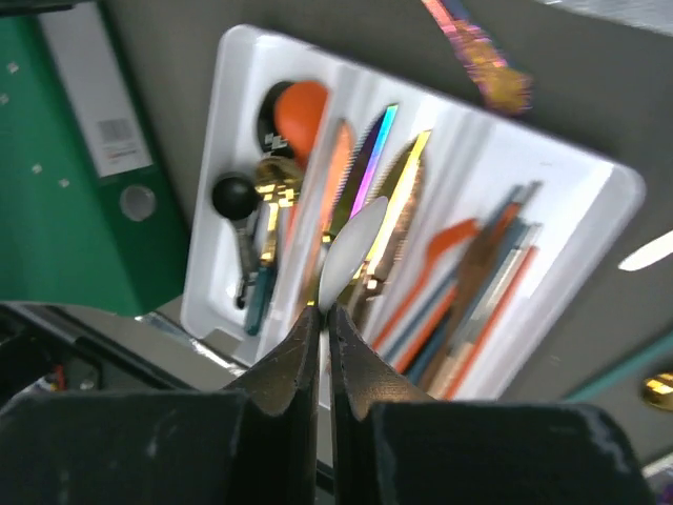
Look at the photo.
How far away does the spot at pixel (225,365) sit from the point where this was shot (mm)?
436
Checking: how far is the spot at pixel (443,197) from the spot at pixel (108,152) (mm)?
256
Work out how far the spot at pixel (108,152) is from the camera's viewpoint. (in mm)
318
